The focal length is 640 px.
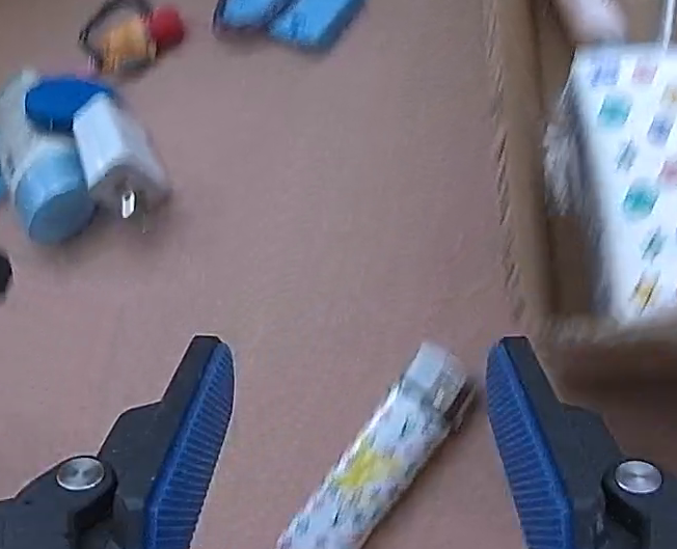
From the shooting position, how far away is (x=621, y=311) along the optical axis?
145 mm

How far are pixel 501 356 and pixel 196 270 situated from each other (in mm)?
170

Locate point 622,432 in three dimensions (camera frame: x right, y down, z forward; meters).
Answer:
(0.083, 0.049, 0.174)

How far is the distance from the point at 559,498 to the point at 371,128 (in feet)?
0.633

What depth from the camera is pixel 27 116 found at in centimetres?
29.3

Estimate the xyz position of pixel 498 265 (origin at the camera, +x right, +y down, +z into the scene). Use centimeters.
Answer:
(5.3, -0.2, 20.9)

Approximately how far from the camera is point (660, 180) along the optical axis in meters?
0.148

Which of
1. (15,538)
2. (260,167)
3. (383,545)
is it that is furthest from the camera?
(260,167)

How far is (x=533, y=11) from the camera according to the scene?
22.9cm

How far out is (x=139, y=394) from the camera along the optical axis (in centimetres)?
24.9

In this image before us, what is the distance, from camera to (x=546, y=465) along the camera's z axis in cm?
8.5

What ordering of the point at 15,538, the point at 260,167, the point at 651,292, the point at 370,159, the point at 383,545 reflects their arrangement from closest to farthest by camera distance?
the point at 15,538
the point at 651,292
the point at 383,545
the point at 370,159
the point at 260,167

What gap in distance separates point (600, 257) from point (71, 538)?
0.136 meters

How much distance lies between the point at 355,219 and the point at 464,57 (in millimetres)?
80

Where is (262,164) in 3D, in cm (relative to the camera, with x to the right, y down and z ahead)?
(-3.2, -4.6, 26.5)

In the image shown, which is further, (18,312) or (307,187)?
(18,312)

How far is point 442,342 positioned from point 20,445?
20.0cm

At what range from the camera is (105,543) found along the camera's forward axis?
73mm

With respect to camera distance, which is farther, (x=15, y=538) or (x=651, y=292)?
(x=651, y=292)

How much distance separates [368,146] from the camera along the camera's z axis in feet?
0.808

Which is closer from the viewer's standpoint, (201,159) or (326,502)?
(326,502)

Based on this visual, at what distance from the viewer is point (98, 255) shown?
0.286 metres

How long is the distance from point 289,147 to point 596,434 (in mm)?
198
